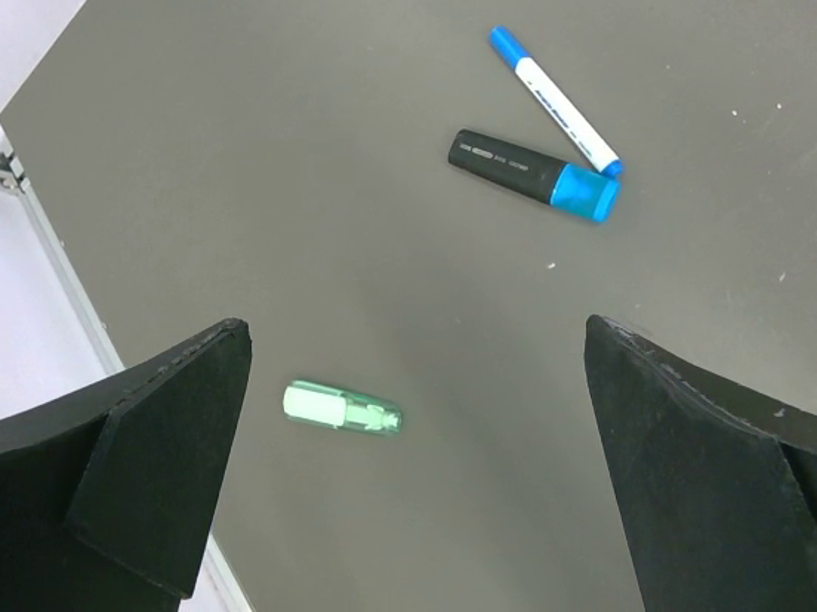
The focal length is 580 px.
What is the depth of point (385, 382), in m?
0.39
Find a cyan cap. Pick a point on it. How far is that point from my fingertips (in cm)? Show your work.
Where the fingertips would meet: at (413, 332), depth: about 14.9 cm
Cyan cap: at (585, 194), depth: about 32.7 cm
Ahead = object depth - fingertip depth = 32.7 - 14.9 = 17.8 cm
Right of the fingertips: about 9.8 cm
Down from the fingertips: about -5.5 cm
Distance = sqrt(ahead^2 + right^2 + down^2) = sqrt(17.8^2 + 9.8^2 + (-5.5)^2) = 21.1 cm
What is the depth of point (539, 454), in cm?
34.2
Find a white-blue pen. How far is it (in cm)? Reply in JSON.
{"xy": [604, 160], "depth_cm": 33.2}
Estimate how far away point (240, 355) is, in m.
0.14
